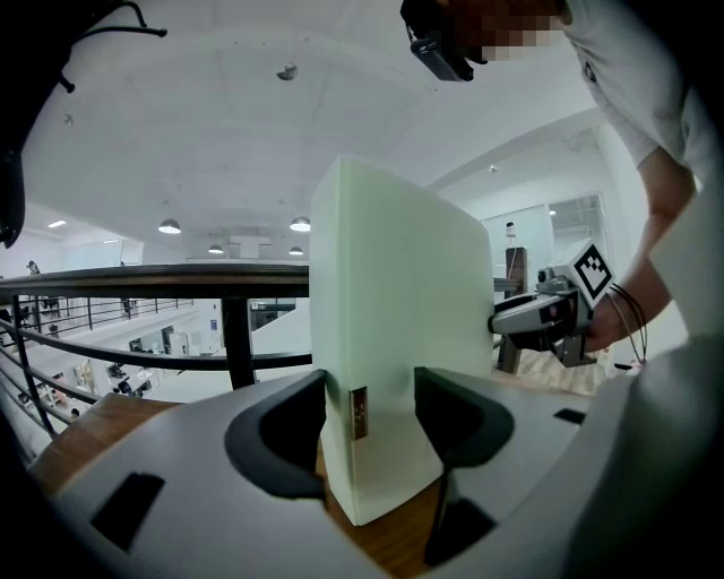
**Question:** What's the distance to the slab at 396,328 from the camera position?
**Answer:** 11.4 cm

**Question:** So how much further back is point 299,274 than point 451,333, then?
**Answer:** 24.6 cm

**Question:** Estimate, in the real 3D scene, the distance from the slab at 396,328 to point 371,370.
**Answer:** 3.3 cm

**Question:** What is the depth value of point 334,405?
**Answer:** 10.6 cm

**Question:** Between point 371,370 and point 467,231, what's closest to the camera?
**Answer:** point 371,370

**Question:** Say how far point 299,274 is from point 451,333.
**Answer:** 34.5 cm

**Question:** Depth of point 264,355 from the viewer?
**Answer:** 37.8 cm

